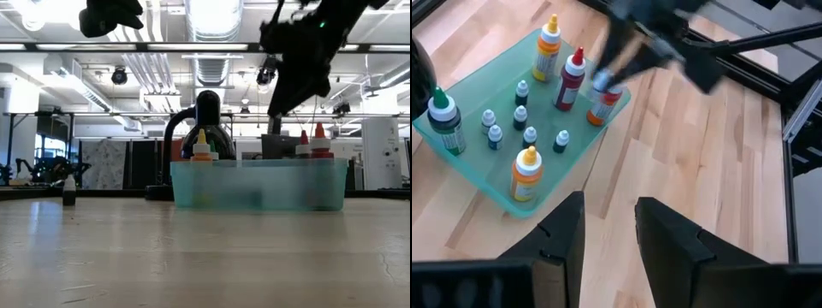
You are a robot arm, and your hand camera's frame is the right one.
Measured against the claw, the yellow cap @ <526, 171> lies left.
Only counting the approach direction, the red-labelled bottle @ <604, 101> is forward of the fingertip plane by 32 centimetres.
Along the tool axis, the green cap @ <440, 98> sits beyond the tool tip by 20 centimetres.
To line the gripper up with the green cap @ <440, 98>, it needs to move 17 centimetres to the left.
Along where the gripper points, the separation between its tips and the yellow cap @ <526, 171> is 18 centimetres.
